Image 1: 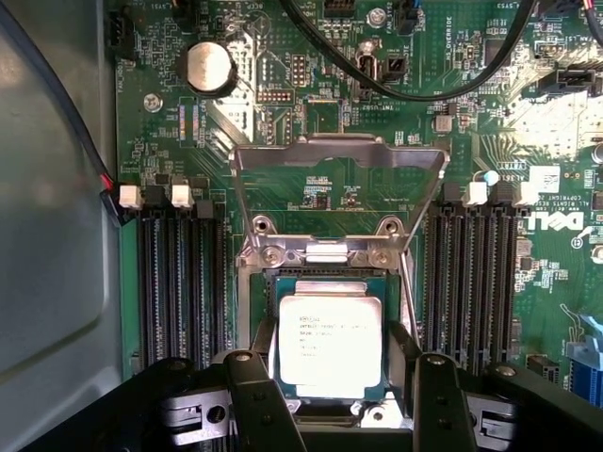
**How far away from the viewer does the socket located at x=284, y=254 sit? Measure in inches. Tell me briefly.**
Estimated at 6.2 inches.

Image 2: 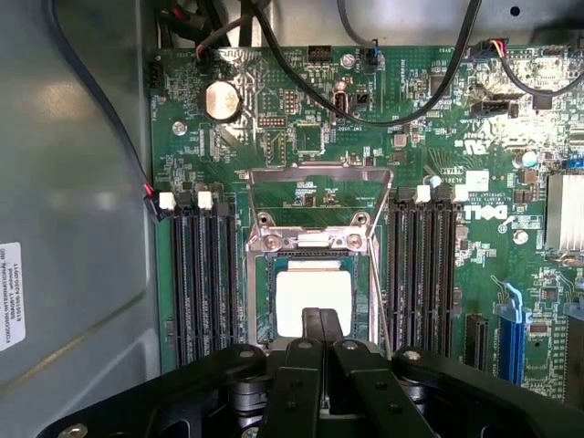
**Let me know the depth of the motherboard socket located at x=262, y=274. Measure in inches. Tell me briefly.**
8.2 inches from the camera.

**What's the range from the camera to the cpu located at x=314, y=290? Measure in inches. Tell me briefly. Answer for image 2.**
It's roughly 7.9 inches from the lens.

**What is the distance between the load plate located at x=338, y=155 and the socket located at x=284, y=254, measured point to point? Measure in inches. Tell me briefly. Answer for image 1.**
Looks like 2.6 inches.

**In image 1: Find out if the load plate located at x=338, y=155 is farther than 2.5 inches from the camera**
yes

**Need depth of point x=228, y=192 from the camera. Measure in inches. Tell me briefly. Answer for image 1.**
Around 6.3 inches.

